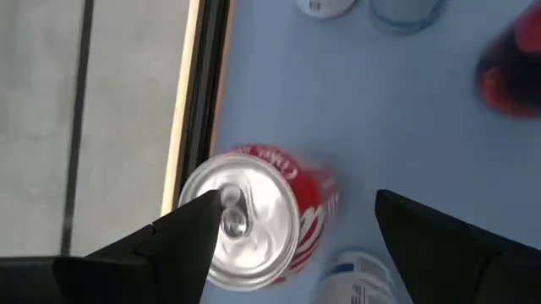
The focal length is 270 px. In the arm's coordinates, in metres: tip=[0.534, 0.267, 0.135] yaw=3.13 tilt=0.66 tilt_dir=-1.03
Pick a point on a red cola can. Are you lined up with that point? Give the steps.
Red cola can: at (253, 214)
Where the gripper would land if lowered vertically: (297, 200)
Offset right in the picture ≈ -0.011 m
Offset up in the picture ≈ -0.005 m
Picture right, in the arm's axes = (cos(yaw), sin(yaw)) = (cos(3.13), sin(3.13)) = (-1.000, 0.012)
Picture up, in the arm's axes = (-sin(yaw), cos(yaw)) = (-0.012, -1.000)
Move = offset right × picture right + offset up × picture up = -0.011 × (-1.000, 0.012) + (-0.005) × (-0.012, -1.000) = (0.011, 0.005) m
Target = tip + move = (0.534, 0.267) + (0.011, 0.005) = (0.545, 0.272) m
Distance to move = √(0.011² + 0.005²) = 0.012 m
Lined up (within 0.02 m)? 0.012 < 0.02, so yes
